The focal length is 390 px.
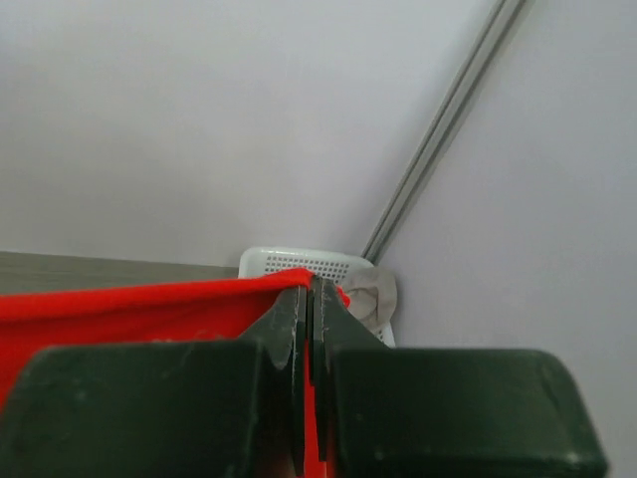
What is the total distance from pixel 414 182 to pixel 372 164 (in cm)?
7.8

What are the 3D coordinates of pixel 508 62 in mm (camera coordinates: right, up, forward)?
(245, 229, 502)

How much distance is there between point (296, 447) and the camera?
72mm

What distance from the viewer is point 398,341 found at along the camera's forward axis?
0.688 m

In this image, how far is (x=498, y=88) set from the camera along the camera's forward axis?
515 millimetres

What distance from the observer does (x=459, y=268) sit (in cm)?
55.3

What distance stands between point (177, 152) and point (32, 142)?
0.204 m

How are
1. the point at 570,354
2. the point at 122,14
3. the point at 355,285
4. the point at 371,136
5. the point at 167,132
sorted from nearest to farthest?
the point at 570,354 < the point at 122,14 < the point at 167,132 < the point at 371,136 < the point at 355,285

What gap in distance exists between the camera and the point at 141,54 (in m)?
0.492

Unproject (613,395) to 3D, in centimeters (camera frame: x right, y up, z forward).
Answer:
(25.3, -13.5, 33.3)

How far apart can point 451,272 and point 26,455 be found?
58.0 centimetres

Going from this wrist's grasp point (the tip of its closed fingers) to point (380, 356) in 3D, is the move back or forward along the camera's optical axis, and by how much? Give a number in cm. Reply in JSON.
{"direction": "back", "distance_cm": 11.5}

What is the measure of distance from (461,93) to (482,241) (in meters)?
0.216

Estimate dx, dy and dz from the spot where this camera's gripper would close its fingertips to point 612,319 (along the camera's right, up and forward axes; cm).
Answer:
(26.2, -5.3, 19.3)

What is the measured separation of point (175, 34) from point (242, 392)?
1.797ft

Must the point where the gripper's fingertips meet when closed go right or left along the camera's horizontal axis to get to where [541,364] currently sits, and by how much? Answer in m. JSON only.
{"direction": "right", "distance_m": 0.022}

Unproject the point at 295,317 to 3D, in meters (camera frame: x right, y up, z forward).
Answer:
(-0.006, -0.020, 0.100)

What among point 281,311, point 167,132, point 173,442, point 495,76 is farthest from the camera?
point 167,132

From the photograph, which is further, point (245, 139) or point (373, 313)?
point (373, 313)

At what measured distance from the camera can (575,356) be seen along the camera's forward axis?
36.8 cm

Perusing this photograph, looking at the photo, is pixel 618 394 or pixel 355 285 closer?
pixel 618 394

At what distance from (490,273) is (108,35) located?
55.7 cm

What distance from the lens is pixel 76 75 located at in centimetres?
50.1

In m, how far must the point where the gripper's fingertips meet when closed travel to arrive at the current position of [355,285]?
0.546

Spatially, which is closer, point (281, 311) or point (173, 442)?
point (173, 442)

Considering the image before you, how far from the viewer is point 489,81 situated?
1.752ft

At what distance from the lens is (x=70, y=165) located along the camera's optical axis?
0.600 m
